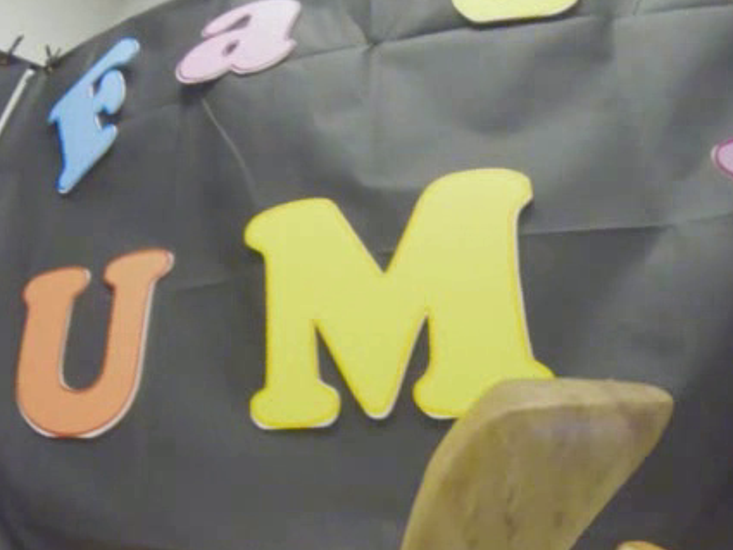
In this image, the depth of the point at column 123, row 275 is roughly 0.80 metres.
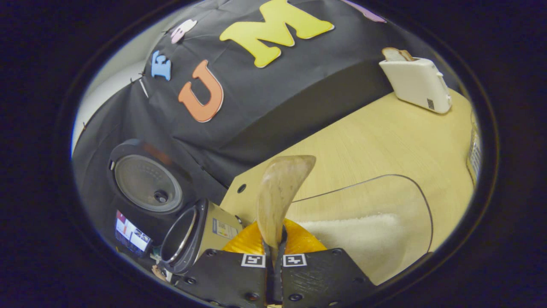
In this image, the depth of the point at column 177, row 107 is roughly 0.62 metres.
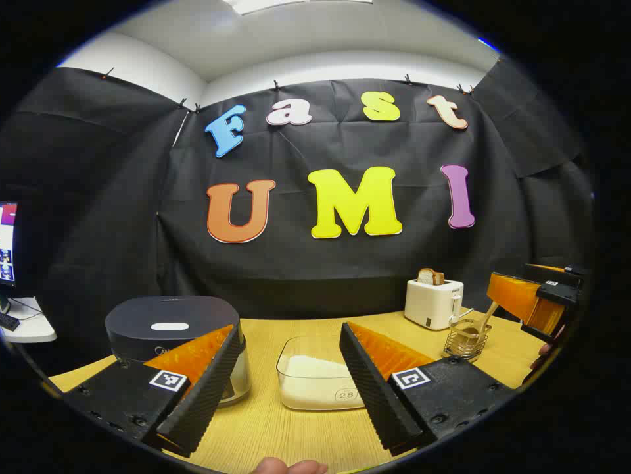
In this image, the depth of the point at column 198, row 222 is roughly 0.80 metres.
